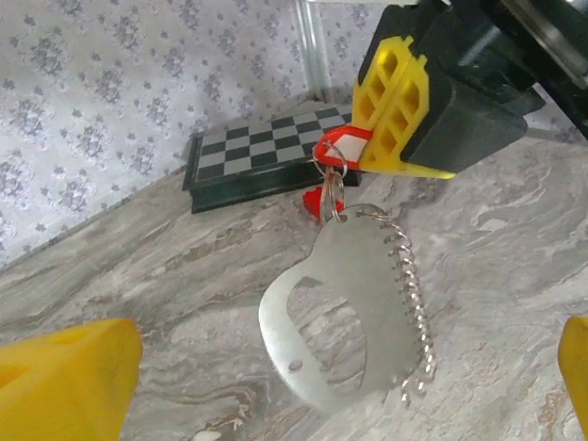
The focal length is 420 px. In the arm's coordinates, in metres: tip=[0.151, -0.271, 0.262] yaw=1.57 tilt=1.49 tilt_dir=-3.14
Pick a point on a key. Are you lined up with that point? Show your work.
Key: at (343, 148)
Spot straight below the gripper: below the picture
Error right in the picture: about -0.001 m
Error up in the picture: about 0.099 m
Picture right, in the arm's axes = (cos(yaw), sin(yaw)) = (cos(1.57), sin(1.57)) = (0.001, 1.000)
Picture up, in the arm's axes = (-sin(yaw), cos(yaw)) = (-1.000, 0.001)
Move = error right * picture right + error up * picture up = -0.001 * (0.001, 1.000) + 0.099 * (-1.000, 0.001) = (-0.099, -0.001) m
New position = tip + move = (0.151, -0.271) + (-0.099, -0.001) = (0.052, -0.272) m
Distance to move = sqrt((-0.099)^2 + (-0.001)^2) = 0.099 m
Lined up (within 0.02 m)? 0.099 >= 0.02, so no
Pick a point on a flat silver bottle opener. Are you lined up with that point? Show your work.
Flat silver bottle opener: at (333, 305)
Spot straight below the gripper: below the picture
Error right in the picture: about -0.041 m
Error up in the picture: about 0.240 m
Picture right, in the arm's axes = (cos(yaw), sin(yaw)) = (cos(1.57), sin(1.57)) = (0.001, 1.000)
Picture up, in the arm's axes = (-sin(yaw), cos(yaw)) = (-1.000, 0.001)
Move = error right * picture right + error up * picture up = -0.041 * (0.001, 1.000) + 0.240 * (-1.000, 0.001) = (-0.240, -0.041) m
New position = tip + move = (0.151, -0.271) + (-0.240, -0.041) = (-0.089, -0.312) m
Distance to move = sqrt((-0.240)^2 + (-0.041)^2) = 0.243 m
Lined up (within 0.02 m)? 0.243 >= 0.02, so no
